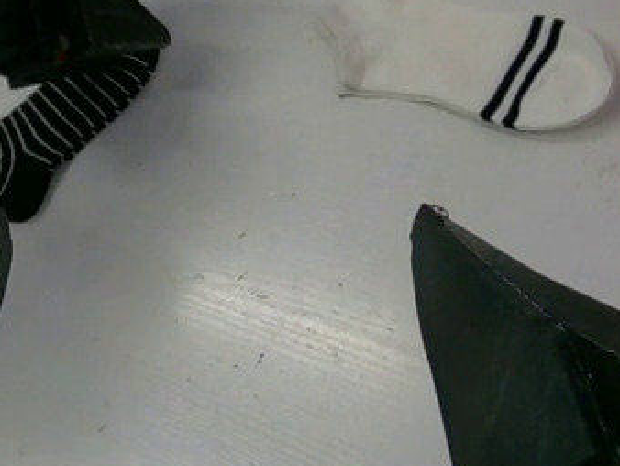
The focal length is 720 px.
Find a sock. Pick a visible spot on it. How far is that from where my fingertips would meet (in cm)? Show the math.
Where the fingertips would meet: pixel (207, 227), depth: about 14.9 cm
Sock: pixel (521, 72), depth: about 43.7 cm
Ahead = object depth - fingertip depth = 43.7 - 14.9 = 28.8 cm
Right of the fingertips: about 18.1 cm
Down from the fingertips: about -5.8 cm
Total distance = sqrt(ahead^2 + right^2 + down^2) = sqrt(28.8^2 + 18.1^2 + (-5.8)^2) = 34.5 cm
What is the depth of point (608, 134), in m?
0.406
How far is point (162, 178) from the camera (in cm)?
50.9
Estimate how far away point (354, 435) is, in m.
0.384
